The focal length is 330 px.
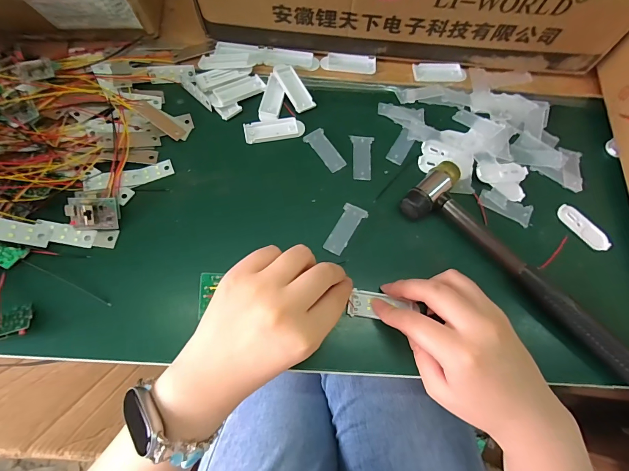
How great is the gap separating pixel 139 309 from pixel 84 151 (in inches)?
5.80

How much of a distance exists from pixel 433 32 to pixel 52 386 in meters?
0.725

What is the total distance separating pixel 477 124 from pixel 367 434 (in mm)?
343

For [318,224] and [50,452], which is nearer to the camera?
[318,224]

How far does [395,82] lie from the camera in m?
0.346

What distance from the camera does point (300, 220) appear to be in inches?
11.55

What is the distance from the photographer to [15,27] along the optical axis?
12.88 inches

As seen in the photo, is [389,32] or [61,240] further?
[389,32]

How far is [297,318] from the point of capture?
19.3cm

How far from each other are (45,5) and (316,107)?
0.257 meters

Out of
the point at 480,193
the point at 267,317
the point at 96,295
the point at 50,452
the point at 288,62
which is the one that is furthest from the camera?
the point at 50,452

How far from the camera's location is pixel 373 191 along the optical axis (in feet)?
0.998

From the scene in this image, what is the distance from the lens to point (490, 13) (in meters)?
0.290

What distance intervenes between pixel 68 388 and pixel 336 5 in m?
0.663

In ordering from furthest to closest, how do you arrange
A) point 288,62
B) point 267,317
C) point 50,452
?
point 50,452 → point 288,62 → point 267,317

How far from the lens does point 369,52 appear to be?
1.118 ft

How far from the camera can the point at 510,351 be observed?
21.3 centimetres

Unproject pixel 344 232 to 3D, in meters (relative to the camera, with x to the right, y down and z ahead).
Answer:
(0.026, -0.002, 0.286)

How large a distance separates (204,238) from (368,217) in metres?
0.147

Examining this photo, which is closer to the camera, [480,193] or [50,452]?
[480,193]

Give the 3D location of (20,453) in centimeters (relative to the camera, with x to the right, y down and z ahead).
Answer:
(-36.0, 26.7, 40.3)

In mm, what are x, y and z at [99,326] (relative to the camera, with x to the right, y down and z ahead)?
(-164, 69, 251)

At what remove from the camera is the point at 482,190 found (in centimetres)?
30.8
